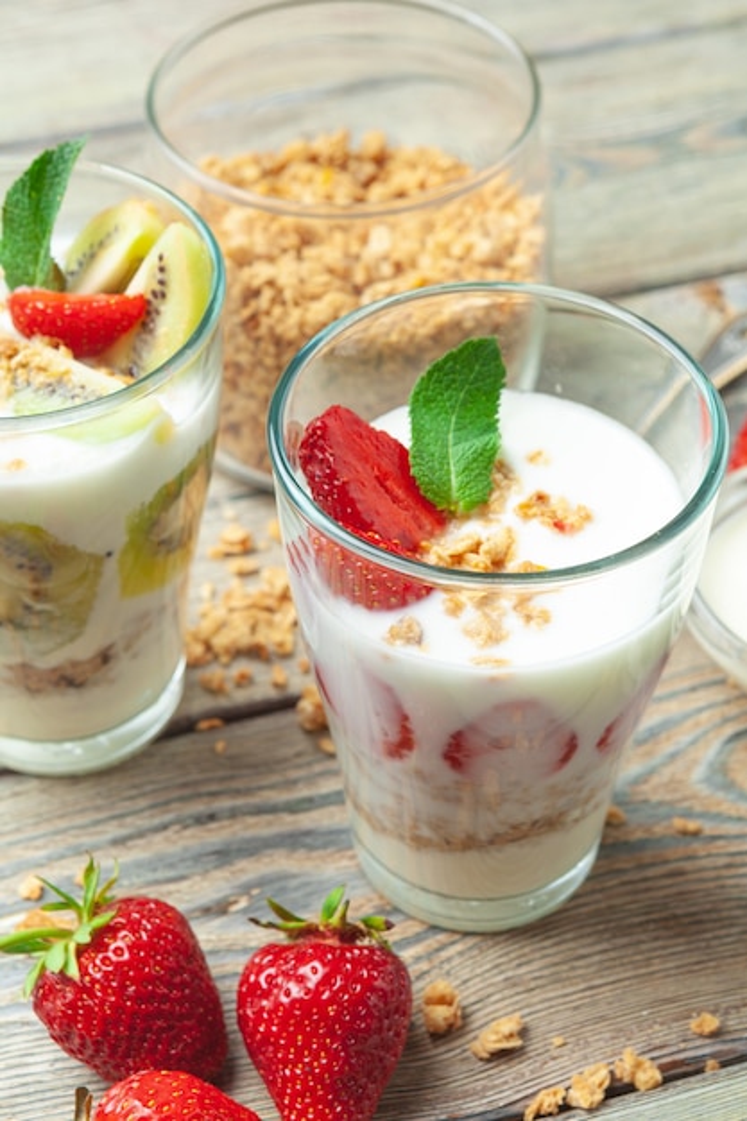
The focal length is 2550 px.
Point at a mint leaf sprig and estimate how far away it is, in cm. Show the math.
Position in the image: (457, 425)
Edges: (446, 509), (470, 339)
Span in pixels = √((470 - 446)² + (509 - 339)²) = 172 px
Physical span ≈ 3.3 cm
Depth = focal length × physical span / span in pixels = 2550 × 3.3 / 172 = 48.9 cm
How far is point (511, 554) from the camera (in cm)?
48.4
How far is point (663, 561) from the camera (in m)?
0.467
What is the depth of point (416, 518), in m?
0.490
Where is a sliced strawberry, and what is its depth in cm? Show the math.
Position in the image: (366, 507)
Edges: (337, 405), (394, 607)
Span in pixels = √((394 - 337)² + (607 - 405)²) = 210 px
Physical span ≈ 4.0 cm
Depth = focal length × physical span / span in pixels = 2550 × 4.0 / 210 = 48.6 cm
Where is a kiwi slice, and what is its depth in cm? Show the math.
Position in the image: (165, 529)
Edges: (129, 595), (214, 441)
Span in pixels = √((214 - 129)² + (595 - 441)²) = 176 px
Physical span ≈ 3.7 cm
Depth = focal length × physical span / span in pixels = 2550 × 3.7 / 176 = 53.6 cm
